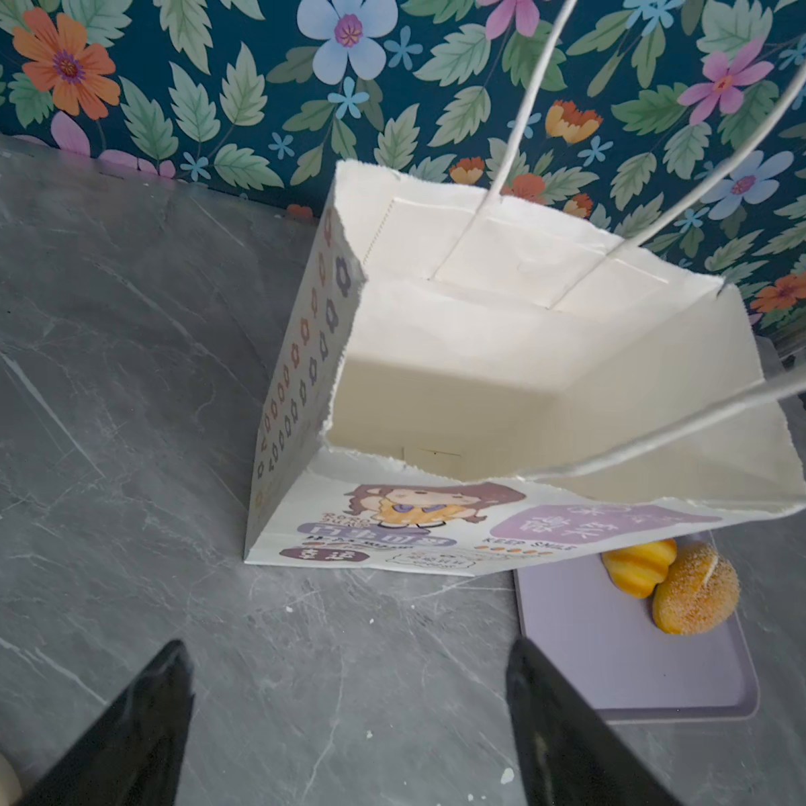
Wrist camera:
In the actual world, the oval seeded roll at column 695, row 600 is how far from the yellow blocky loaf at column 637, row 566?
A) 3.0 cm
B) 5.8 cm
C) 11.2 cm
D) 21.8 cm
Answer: B)
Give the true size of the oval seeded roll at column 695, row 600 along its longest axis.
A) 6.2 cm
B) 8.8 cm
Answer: B)
